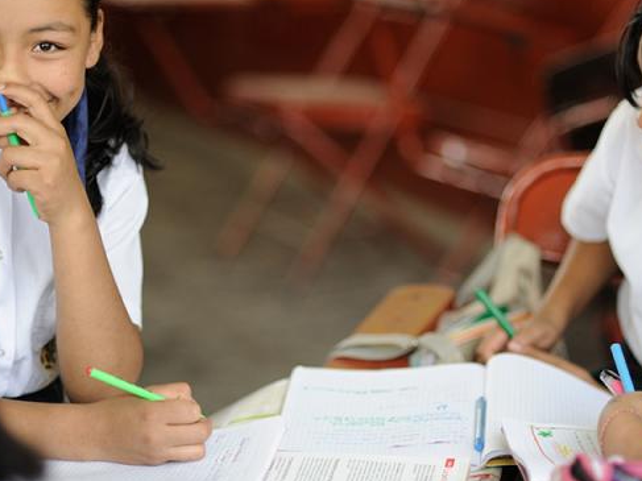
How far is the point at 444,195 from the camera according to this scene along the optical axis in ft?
13.7

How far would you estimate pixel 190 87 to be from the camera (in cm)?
409

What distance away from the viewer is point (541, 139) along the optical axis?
3341 mm

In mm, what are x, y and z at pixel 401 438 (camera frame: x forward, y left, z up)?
(1330, -94, -232)

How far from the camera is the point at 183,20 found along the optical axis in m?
5.83

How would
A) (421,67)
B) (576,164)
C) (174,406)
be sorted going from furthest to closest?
(421,67) → (576,164) → (174,406)

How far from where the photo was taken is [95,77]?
63.8 inches

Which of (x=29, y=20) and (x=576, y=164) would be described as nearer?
(x=29, y=20)

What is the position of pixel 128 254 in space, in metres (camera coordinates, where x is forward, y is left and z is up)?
(1.58, 0.26, -0.02)

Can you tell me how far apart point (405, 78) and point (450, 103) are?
56 centimetres

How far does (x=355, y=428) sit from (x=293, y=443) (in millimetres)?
83

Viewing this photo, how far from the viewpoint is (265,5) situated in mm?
4005

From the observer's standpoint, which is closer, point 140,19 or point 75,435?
point 75,435

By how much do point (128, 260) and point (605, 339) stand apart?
0.95 metres

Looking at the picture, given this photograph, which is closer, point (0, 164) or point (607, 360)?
point (0, 164)

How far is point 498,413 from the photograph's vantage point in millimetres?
1358

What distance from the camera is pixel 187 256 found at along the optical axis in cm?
409

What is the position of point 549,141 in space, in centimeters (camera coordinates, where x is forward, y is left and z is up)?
(288, -58, 25)

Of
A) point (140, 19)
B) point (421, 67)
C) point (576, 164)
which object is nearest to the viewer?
point (576, 164)

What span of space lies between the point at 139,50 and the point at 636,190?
15.8 feet

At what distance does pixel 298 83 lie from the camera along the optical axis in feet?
12.8

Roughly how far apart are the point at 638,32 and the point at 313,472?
2.51 feet

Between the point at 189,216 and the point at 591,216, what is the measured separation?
284cm
